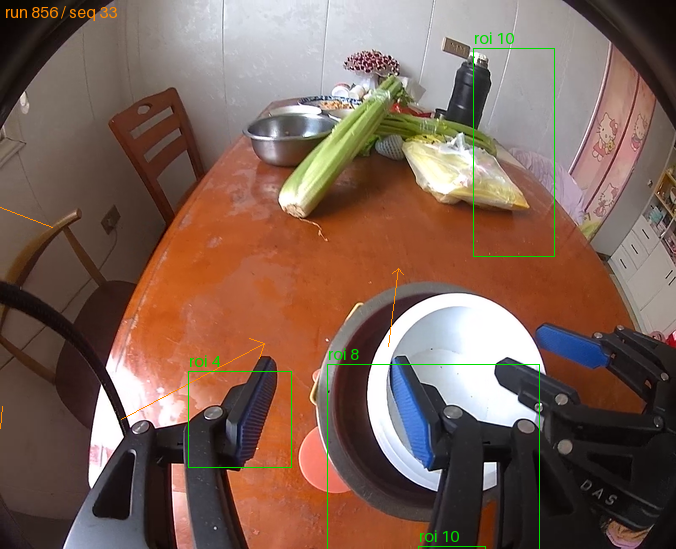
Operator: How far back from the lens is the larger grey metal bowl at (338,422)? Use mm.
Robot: 119
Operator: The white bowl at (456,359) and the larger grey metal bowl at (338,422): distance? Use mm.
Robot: 91
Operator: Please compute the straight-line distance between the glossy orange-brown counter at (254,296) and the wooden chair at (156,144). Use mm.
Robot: 976
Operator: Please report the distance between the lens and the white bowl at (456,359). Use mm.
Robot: 157
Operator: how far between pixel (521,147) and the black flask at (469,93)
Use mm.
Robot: 811
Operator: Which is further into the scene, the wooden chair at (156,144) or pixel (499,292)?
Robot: wooden chair at (156,144)
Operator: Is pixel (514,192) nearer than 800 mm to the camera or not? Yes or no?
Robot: yes
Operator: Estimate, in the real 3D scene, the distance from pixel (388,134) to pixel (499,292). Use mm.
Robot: 340
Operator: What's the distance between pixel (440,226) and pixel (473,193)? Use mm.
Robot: 89
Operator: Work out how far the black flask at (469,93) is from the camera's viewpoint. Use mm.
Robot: 460
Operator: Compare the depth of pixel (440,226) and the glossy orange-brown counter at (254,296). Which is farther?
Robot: pixel (440,226)
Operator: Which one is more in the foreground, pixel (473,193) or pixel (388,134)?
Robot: pixel (473,193)
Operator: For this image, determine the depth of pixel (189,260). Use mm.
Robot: 262
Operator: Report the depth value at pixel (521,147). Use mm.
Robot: 927
